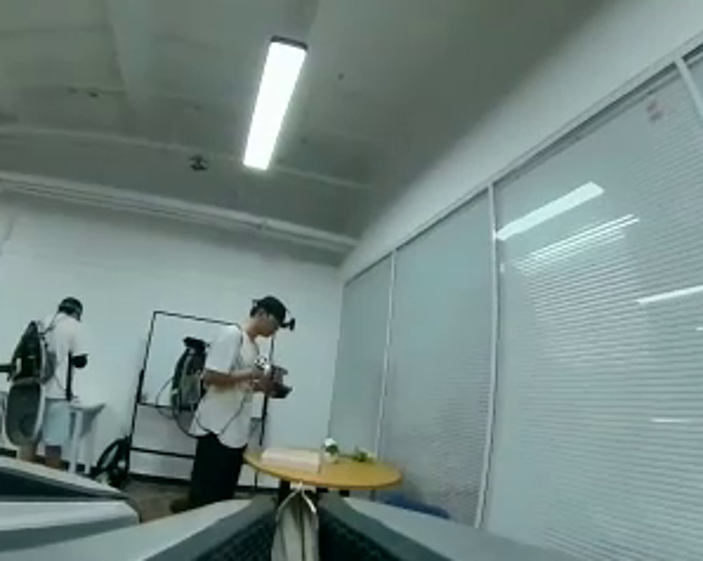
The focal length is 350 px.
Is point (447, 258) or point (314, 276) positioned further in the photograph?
point (314, 276)

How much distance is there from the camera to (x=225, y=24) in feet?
7.785

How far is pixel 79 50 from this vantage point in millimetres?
2381

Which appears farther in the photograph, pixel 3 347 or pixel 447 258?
pixel 3 347

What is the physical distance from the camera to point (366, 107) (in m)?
3.115

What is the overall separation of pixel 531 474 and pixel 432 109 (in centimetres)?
257.9

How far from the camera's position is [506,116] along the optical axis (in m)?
1.934

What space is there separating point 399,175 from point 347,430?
7.438 feet

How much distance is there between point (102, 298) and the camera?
119.96 inches

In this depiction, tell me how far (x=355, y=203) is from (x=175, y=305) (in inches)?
87.36

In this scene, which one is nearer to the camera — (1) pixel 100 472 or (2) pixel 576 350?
(2) pixel 576 350

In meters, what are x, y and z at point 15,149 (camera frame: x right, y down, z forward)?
(-3.872, -1.709, 3.040)

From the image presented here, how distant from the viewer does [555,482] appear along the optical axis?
3.827 feet

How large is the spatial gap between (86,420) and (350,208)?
11.837 ft

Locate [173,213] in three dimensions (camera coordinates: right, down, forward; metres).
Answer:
(-1.715, -0.694, 3.199)

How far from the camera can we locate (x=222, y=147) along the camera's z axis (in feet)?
12.253

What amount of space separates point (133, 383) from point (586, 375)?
3.508m

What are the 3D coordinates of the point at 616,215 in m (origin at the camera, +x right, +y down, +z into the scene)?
(1.010, -0.264, 1.232)

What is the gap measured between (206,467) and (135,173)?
3.256m

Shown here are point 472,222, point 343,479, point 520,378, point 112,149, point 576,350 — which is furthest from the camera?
point 112,149

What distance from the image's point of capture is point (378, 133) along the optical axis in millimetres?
3394

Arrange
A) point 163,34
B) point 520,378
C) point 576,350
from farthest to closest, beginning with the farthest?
point 163,34 > point 520,378 > point 576,350

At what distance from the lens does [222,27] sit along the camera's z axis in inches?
94.29
